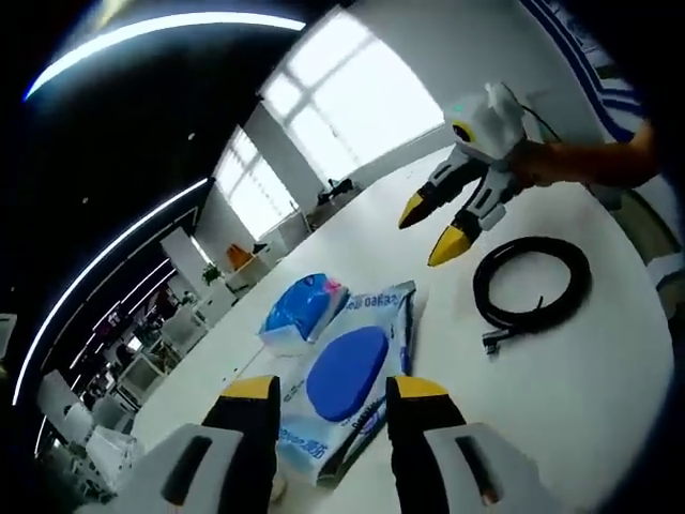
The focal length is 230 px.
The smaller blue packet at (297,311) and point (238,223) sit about 464.5 centimetres from each other.
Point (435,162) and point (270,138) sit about 270.4 centimetres from each other.
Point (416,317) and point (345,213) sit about 108.4 centimetres from each other.
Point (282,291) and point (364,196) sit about 97.1 centimetres from each other.
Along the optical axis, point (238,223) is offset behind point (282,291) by 368.0 centimetres.
